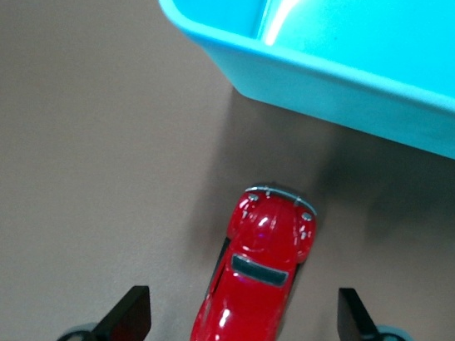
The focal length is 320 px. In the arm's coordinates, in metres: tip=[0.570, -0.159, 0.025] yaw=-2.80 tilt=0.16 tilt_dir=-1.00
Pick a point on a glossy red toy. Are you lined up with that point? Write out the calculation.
Glossy red toy: at (272, 224)
Going straight down, the gripper lands at: (248, 290)
Error right in the picture ≈ 0.013 m
Error up in the picture ≈ 0.034 m
Picture right, in the arm's axes = (cos(yaw), sin(yaw)) = (cos(-2.80), sin(-2.80)) = (-0.942, -0.335)
Picture up, in the arm's axes = (-sin(yaw), cos(yaw)) = (0.335, -0.942)
Move = error right × picture right + error up × picture up = 0.013 × (-0.942, -0.335) + 0.034 × (0.335, -0.942) = (-0.001, -0.036) m
Goal = tip + move = (0.570, -0.159) + (-0.001, -0.036) = (0.569, -0.195) m
Distance to move = √((-0.001)² + (-0.036)²) = 0.036 m
Lined up (within 0.02 m)? 0.036 ≥ 0.02, so no
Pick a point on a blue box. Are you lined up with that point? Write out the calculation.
Blue box: at (418, 63)
Going straight down, the gripper lands at: (248, 290)
Error right in the picture ≈ 0.104 m
Error up in the picture ≈ 0.130 m
Picture right, in the arm's axes = (cos(yaw), sin(yaw)) = (cos(-2.80), sin(-2.80)) = (-0.942, -0.335)
Picture up, in the arm's axes = (-sin(yaw), cos(yaw)) = (0.335, -0.942)
Move = error right × picture right + error up × picture up = 0.104 × (-0.942, -0.335) + 0.130 × (0.335, -0.942) = (-0.054, -0.157) m
Goal = tip + move = (0.570, -0.159) + (-0.054, -0.157) = (0.516, -0.316) m
Distance to move = √((-0.054)² + (-0.157)²) = 0.166 m
Lined up (within 0.02 m)? 0.166 ≥ 0.02, so no
